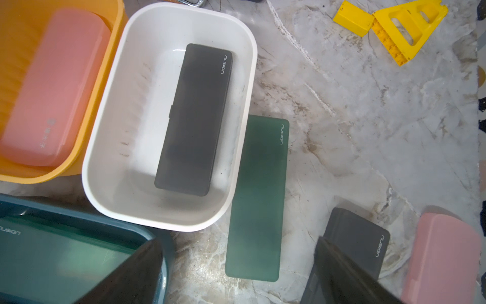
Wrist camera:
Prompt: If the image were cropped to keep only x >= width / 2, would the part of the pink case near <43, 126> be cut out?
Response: Yes.

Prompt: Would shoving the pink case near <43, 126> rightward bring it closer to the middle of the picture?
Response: Yes.

